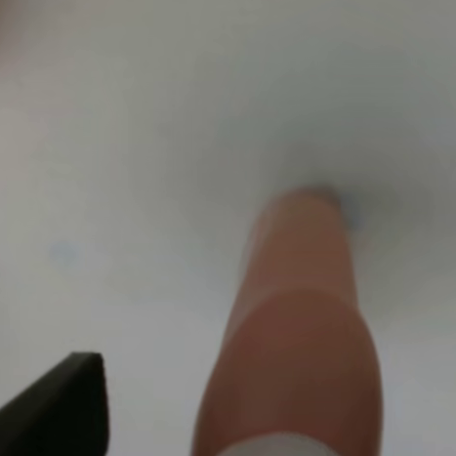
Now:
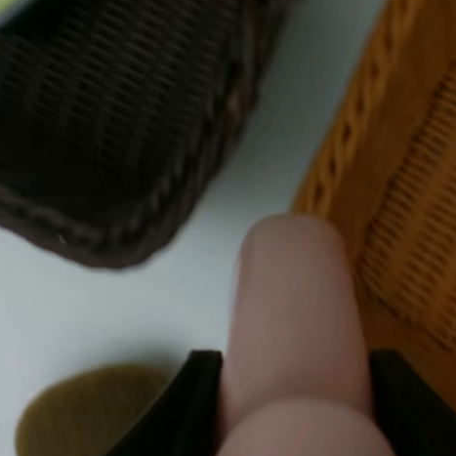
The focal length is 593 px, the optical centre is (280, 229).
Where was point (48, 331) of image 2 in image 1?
out of view
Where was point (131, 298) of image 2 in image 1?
out of view
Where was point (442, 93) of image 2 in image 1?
out of view
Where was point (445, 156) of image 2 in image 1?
out of view
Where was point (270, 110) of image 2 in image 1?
out of view
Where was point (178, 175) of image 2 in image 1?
out of view
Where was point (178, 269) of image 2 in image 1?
out of view
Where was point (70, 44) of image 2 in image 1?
out of view
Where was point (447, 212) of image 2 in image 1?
out of view
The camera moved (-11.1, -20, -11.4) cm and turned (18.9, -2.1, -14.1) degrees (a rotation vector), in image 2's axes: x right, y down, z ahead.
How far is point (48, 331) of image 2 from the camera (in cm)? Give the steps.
In image 1: out of view, so can't triangulate
Depth by eye ≈ 31.6 cm
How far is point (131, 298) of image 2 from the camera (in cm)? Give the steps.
In image 1: out of view, so can't triangulate
Depth by eye ≈ 31.5 cm
